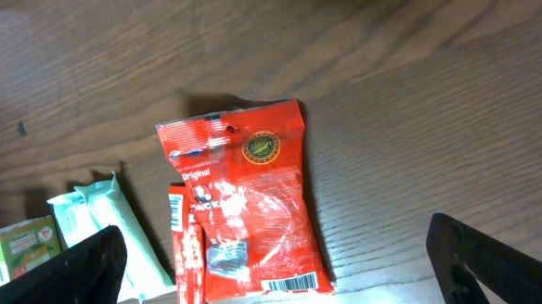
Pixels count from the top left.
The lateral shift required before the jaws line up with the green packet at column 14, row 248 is 23.5 cm left.
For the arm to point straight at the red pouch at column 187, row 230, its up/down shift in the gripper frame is 11.8 cm down.
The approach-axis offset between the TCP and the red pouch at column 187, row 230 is 13.8 cm.
